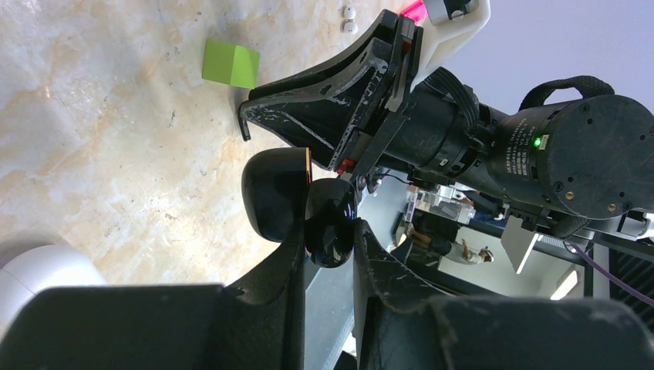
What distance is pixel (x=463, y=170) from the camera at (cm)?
22.4 centimeters
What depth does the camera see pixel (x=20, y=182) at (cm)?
14.9 centimeters
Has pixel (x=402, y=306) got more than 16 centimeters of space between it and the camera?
No
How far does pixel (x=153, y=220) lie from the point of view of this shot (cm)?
22.2 centimeters
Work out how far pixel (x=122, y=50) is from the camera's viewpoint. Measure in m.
0.171 meters
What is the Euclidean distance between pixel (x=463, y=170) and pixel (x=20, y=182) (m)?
0.242 meters
